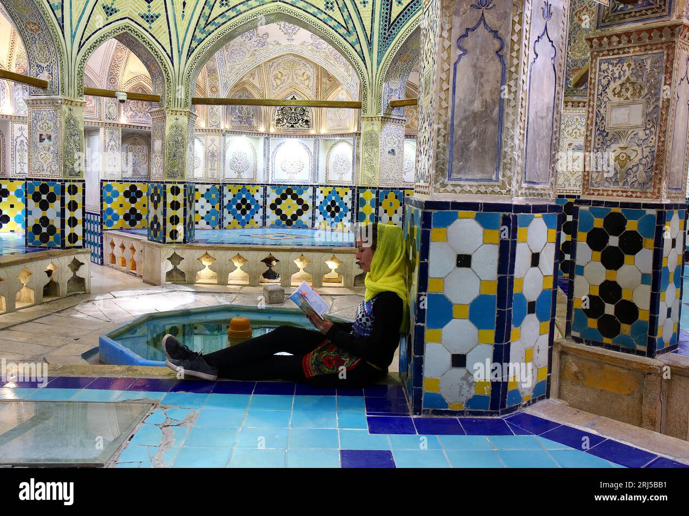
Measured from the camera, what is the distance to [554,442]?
284 cm

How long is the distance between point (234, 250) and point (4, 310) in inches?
136

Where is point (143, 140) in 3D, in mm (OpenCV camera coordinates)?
(-4367, -2553, 12990)

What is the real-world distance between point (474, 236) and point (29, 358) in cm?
431

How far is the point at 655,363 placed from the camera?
4462 millimetres

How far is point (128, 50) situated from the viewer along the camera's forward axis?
12342 mm

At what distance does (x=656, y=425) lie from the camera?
446 cm

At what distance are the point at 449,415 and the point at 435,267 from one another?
0.79 m

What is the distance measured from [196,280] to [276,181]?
479 centimetres

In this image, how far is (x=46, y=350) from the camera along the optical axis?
5.64 m

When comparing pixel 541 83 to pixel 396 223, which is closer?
pixel 541 83

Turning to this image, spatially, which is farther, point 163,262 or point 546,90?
point 163,262

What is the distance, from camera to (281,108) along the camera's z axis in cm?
1386

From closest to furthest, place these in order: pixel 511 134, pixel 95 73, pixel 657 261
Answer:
pixel 511 134 < pixel 657 261 < pixel 95 73

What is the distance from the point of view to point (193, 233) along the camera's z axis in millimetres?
10182

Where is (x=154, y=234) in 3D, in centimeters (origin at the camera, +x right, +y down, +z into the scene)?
(-313, -39, 984)

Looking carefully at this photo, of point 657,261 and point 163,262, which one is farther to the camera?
point 163,262

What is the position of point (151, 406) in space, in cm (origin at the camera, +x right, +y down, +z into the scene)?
(-101, 78, 313)

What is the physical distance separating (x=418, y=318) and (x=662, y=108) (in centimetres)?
283

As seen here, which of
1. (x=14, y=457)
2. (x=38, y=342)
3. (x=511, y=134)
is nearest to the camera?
(x=14, y=457)

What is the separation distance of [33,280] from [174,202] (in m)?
2.67

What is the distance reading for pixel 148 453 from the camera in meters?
2.62

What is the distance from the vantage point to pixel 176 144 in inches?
382
